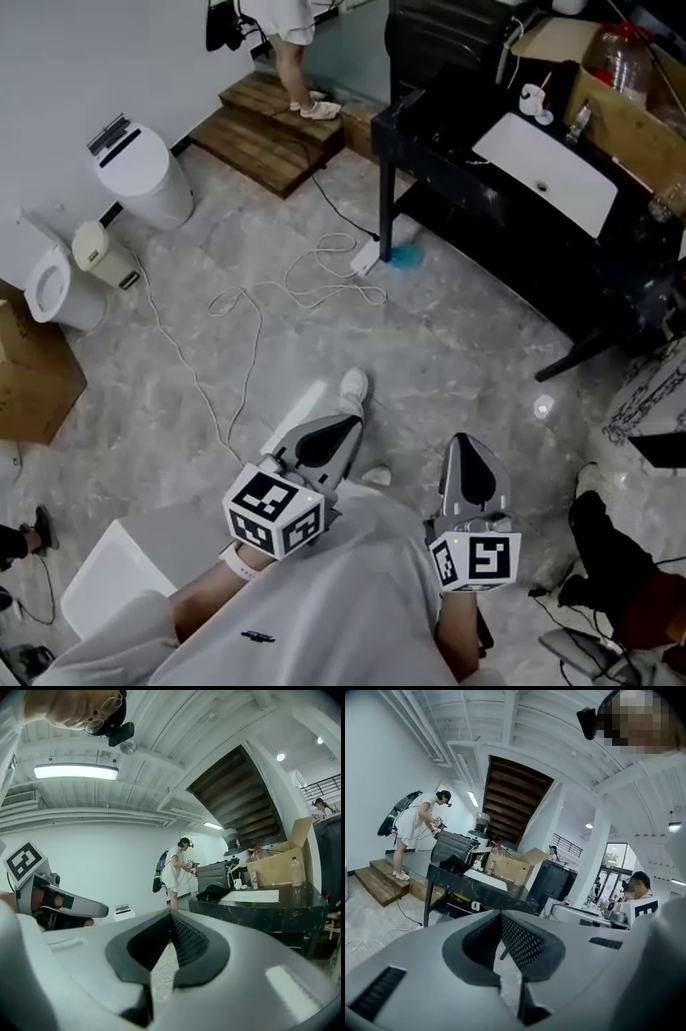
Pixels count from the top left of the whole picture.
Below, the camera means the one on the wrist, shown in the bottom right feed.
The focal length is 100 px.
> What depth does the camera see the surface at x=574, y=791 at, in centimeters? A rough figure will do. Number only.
154
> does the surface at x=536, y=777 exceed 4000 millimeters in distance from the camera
No
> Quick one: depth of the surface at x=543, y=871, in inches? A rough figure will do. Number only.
65
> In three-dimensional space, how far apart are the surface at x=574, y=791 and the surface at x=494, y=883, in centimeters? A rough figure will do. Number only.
206
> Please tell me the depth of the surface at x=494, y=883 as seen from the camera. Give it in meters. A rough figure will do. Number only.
0.98
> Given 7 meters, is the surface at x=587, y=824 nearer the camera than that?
Yes
